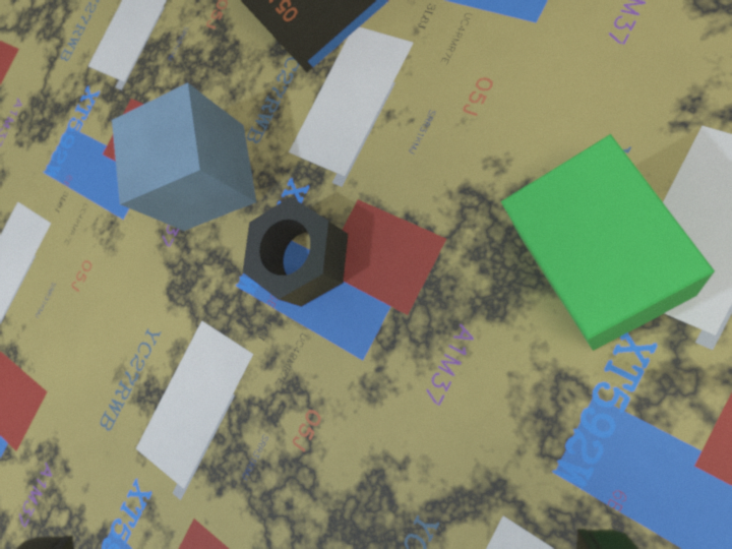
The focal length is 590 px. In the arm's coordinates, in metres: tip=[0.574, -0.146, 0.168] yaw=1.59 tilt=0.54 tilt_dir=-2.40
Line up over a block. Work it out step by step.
Block: pixel (607, 243)
Where the gripper would land: (469, 474)
Gap right in the picture: about 0.055 m
Gap up in the picture: about 0.071 m
Picture right, in the arm's axes = (cos(yaw), sin(yaw)) = (cos(1.59), sin(1.59)) = (-0.019, 1.000)
Picture up, in the arm's axes = (-sin(yaw), cos(yaw)) = (-1.000, -0.019)
Move = gap right * picture right + gap up * picture up = 0.055 * (-0.019, 1.000) + 0.071 * (-1.000, -0.019) = (-0.072, 0.054) m
Goal = tip + move = (0.574, -0.146) + (-0.072, 0.054) = (0.502, -0.092) m
Distance to move = sqrt((-0.072)^2 + 0.054^2) = 0.090 m
Lined up before the move (within 0.02 m)? 0.090 >= 0.02, so no
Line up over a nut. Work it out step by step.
Nut: pixel (275, 244)
Where the gripper would land: (469, 474)
Gap right in the picture: about -0.079 m
Gap up in the picture: about 0.096 m
Picture right, in the arm's axes = (cos(yaw), sin(yaw)) = (cos(1.59), sin(1.59)) = (-0.019, 1.000)
Picture up, in the arm's axes = (-sin(yaw), cos(yaw)) = (-1.000, -0.019)
Move = gap right * picture right + gap up * picture up = -0.079 * (-0.019, 1.000) + 0.096 * (-1.000, -0.019) = (-0.094, -0.081) m
Goal = tip + move = (0.574, -0.146) + (-0.094, -0.081) = (0.480, -0.227) m
Distance to move = sqrt((-0.094)^2 + (-0.081)^2) = 0.124 m
Lined up before the move (within 0.02 m)? 0.124 >= 0.02, so no
